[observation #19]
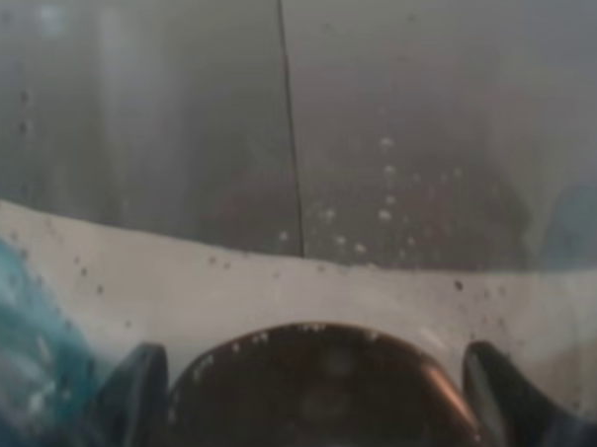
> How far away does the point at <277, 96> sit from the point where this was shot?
47.6 cm
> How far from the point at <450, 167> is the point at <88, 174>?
29.6 cm
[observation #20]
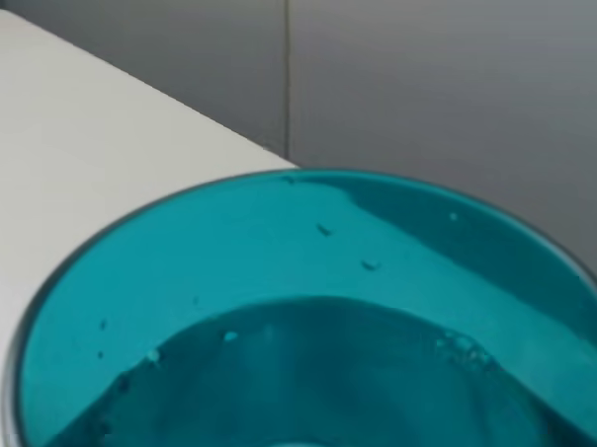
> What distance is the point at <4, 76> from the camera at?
36.4 cm
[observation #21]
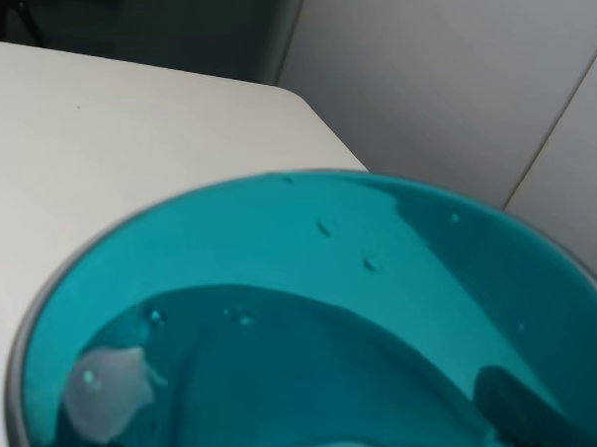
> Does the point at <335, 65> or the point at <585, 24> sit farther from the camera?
The point at <335, 65>
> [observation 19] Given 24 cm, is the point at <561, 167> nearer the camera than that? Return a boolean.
False
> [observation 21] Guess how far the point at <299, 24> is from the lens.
70.5 cm
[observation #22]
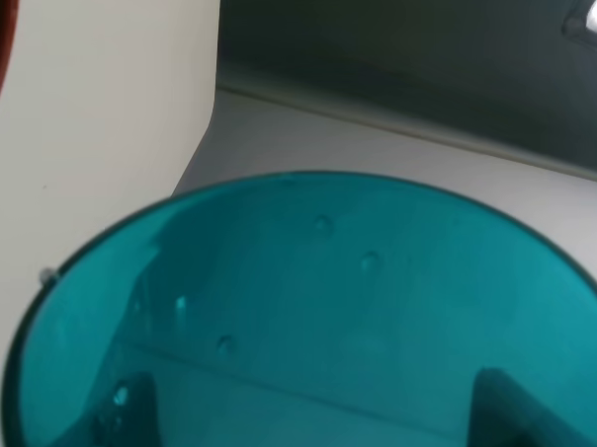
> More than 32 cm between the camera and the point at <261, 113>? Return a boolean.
True
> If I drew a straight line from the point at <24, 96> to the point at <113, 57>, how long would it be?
9.1 cm
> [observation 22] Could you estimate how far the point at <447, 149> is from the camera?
73.3 cm
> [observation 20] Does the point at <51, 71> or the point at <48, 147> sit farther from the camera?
The point at <51, 71>
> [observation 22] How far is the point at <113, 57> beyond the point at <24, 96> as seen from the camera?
7.9 cm
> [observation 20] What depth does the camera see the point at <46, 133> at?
31.5 cm
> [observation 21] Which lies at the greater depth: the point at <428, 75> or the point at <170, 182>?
The point at <428, 75>
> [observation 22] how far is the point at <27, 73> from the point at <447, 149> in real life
54.5 cm
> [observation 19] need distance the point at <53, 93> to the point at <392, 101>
27.5 cm
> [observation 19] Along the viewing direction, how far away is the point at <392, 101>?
46.8 cm
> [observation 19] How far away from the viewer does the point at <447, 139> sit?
46.7 cm
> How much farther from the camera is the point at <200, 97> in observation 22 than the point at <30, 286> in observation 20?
33.1 cm
